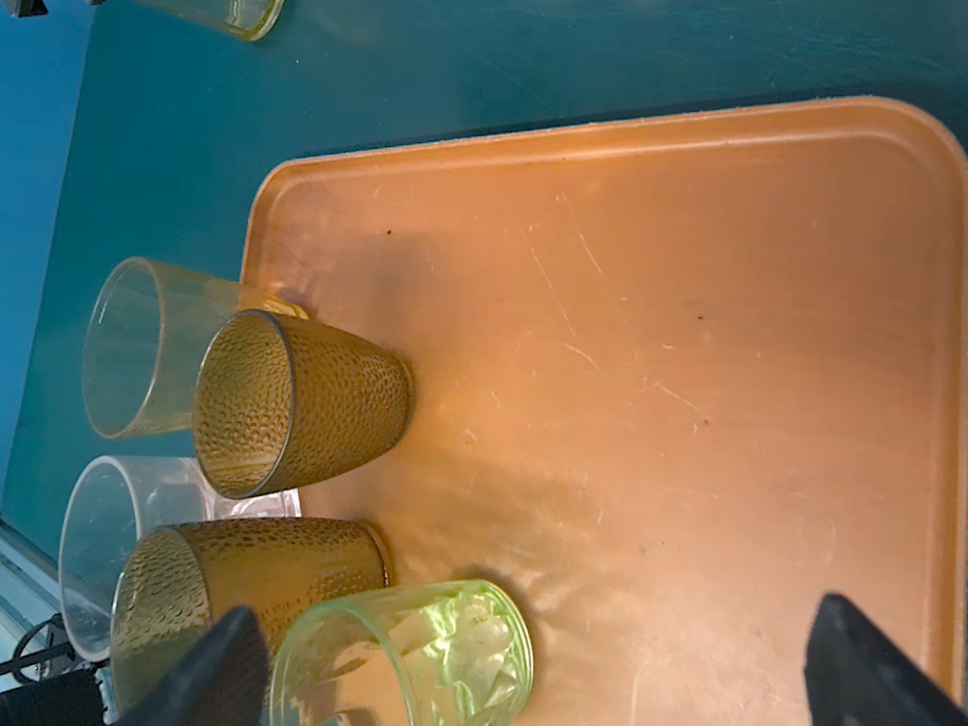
Swinging the camera right or left: which one points it more at the tall amber tumbler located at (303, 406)?
Answer: left
If the image were cropped to keep only x >= width / 2, would the tall amber tumbler be cut out?
Answer: yes
